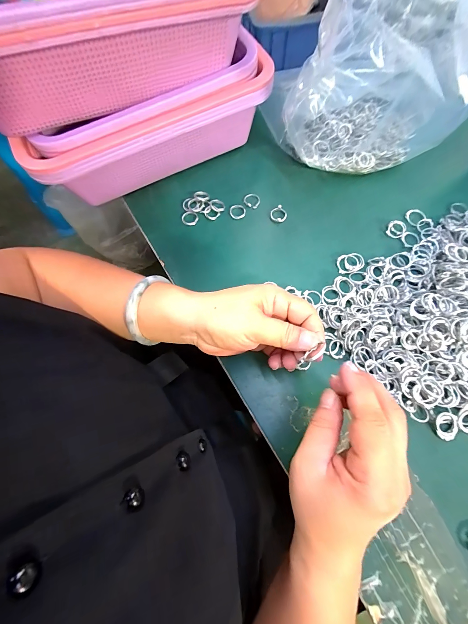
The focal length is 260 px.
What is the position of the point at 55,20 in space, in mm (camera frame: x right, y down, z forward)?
(-127, -207, 186)

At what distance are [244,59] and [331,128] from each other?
0.15 metres

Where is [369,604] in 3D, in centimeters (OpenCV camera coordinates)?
(10.9, 23.5, 21.1)

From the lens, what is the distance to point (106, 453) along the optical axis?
14.9 cm

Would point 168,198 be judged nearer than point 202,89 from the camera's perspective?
No

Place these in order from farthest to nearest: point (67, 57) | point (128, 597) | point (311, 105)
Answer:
point (311, 105) > point (67, 57) > point (128, 597)

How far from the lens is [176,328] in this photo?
8.96 inches

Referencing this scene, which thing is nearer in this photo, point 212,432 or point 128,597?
point 128,597

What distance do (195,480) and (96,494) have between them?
0.07 metres

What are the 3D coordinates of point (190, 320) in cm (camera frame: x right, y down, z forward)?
(-3.5, 0.7, 21.3)

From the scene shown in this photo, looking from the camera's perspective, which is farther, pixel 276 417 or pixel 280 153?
pixel 280 153

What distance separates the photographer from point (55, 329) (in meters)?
0.19

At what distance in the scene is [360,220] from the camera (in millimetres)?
342

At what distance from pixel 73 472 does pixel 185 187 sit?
34.8 centimetres

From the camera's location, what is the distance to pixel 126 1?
7.58 inches

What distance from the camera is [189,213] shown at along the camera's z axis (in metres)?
0.35

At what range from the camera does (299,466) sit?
176 mm

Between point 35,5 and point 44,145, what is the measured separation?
0.359 ft

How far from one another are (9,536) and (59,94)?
32.6cm

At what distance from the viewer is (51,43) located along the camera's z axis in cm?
19.6

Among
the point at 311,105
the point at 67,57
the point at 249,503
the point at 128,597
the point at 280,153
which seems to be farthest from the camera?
the point at 280,153

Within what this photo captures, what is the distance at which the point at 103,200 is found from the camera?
35.2 centimetres

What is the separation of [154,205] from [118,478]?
32.1 centimetres
